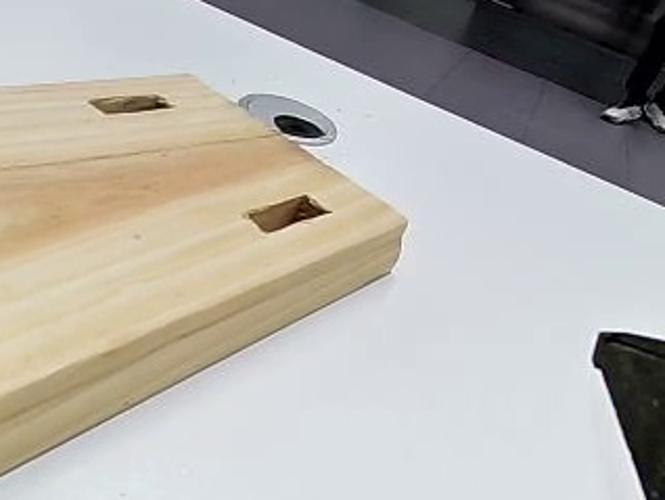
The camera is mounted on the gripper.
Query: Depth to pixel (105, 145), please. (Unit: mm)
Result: 232 millimeters
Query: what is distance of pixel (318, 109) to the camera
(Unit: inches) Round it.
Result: 15 inches
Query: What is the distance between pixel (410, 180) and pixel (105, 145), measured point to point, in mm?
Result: 173 millimeters
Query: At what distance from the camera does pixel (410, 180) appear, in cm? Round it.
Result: 35 centimeters
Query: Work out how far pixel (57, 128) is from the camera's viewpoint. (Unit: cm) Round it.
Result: 23 centimeters
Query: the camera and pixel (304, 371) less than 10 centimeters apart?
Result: no
